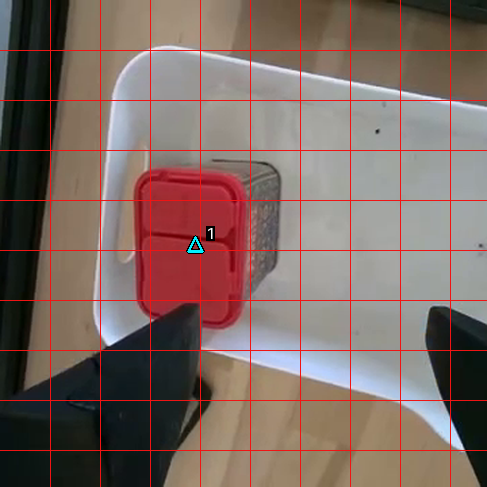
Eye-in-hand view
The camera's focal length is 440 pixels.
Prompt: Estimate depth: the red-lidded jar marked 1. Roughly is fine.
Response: 7 inches

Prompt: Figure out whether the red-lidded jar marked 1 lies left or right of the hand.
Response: left

